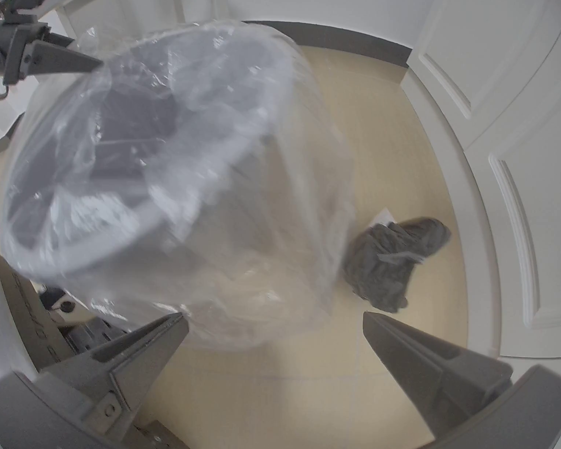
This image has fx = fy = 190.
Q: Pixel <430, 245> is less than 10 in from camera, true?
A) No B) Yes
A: B)
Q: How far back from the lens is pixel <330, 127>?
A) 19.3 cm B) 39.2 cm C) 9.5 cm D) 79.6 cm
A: B)
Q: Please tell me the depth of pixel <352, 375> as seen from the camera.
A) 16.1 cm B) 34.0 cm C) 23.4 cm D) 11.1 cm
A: C)
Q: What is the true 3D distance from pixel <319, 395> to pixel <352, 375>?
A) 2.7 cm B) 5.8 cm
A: B)
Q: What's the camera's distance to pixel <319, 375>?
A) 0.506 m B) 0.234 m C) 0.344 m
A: B)
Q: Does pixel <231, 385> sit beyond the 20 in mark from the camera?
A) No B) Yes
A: A)
